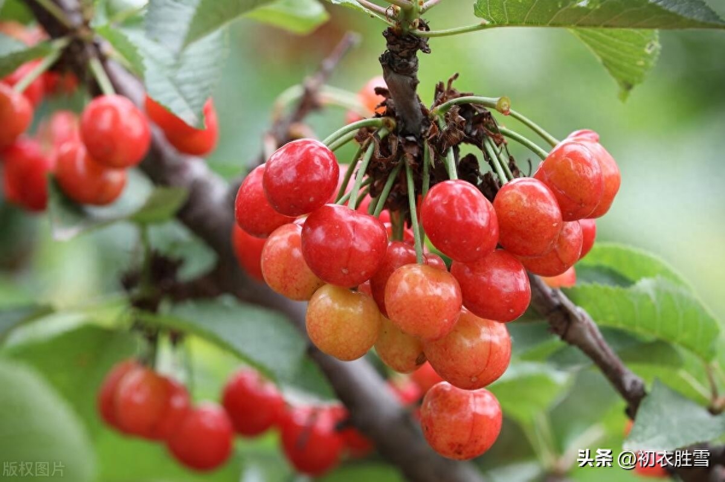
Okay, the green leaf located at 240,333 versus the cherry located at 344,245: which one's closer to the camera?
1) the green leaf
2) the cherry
2) the cherry
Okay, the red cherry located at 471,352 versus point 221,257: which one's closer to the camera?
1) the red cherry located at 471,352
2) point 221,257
1) the red cherry located at 471,352
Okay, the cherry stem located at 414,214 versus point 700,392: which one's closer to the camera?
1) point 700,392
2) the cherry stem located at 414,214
2) the cherry stem located at 414,214
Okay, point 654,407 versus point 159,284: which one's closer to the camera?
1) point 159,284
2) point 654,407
2) point 654,407
